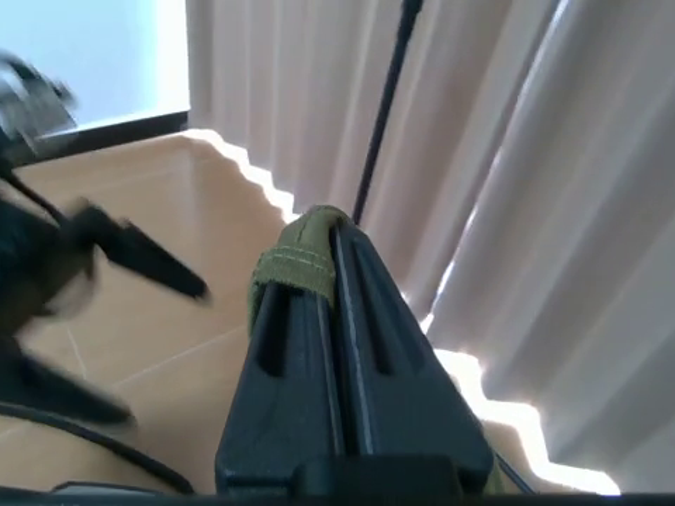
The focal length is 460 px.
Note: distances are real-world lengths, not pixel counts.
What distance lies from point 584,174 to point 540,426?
22.22 inches

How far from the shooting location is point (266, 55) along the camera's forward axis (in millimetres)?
1246

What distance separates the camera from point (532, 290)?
0.941 meters

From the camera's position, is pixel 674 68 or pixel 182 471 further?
pixel 182 471

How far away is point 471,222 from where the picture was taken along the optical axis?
3.205ft

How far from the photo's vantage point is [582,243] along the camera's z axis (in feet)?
2.725

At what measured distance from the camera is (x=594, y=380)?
927 millimetres

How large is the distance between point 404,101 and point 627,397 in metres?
0.715

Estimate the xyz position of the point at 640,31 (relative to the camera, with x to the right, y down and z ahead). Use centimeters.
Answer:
(40.5, -29.8, 65.6)

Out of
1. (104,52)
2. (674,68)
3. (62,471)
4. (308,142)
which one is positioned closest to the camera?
(674,68)

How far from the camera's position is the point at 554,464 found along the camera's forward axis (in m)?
1.007

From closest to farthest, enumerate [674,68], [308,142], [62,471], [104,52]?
[674,68] → [62,471] → [308,142] → [104,52]

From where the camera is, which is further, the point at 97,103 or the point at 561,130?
the point at 97,103

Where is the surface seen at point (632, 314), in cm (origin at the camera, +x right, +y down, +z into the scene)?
(49.2, 10.3, 81.8)

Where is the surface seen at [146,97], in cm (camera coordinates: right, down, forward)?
(-81.6, -66.7, 188.9)

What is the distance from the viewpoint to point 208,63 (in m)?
1.492

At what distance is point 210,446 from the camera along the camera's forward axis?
92.4cm

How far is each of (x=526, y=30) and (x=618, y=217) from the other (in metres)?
0.329

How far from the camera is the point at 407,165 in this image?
1.036 meters

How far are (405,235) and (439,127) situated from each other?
0.277 metres

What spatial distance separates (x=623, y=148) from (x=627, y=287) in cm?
22.8

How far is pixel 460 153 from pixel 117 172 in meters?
1.260

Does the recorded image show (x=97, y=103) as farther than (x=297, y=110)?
Yes
